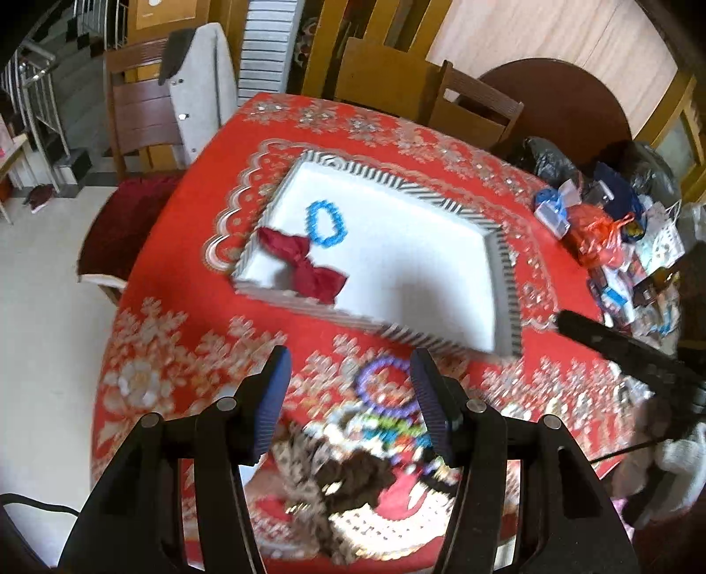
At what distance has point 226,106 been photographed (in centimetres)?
63.6

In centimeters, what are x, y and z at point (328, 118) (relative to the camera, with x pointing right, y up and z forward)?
(-4.4, 35.7, 48.9)

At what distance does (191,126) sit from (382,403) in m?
0.891

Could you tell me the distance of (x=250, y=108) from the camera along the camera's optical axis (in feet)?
1.484

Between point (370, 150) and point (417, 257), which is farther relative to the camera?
point (370, 150)

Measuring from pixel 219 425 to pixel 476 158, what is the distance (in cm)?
74.7

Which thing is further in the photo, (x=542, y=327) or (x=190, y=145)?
(x=190, y=145)

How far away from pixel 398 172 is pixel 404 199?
8.4cm

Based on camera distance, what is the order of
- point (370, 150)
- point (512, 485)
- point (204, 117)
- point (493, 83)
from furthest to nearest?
1. point (493, 83)
2. point (204, 117)
3. point (370, 150)
4. point (512, 485)

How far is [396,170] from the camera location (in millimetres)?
442

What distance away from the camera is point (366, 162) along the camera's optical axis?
432 mm

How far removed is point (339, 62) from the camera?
0.782m

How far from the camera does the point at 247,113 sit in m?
0.438

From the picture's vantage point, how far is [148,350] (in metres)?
0.205

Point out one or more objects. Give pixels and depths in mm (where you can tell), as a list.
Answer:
- purple bead bracelet [384, 389]
- red patterned cloth [185, 283]: 249 mm
- white tray [397, 265]: 329 mm
- blue bead bracelet [325, 224]
- dark red bow [305, 270]: 254 mm

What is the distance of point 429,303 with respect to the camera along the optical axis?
31.4 cm

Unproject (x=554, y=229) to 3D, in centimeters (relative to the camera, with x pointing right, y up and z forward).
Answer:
(51.0, 14.7, 52.4)

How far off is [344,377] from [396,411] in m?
0.060
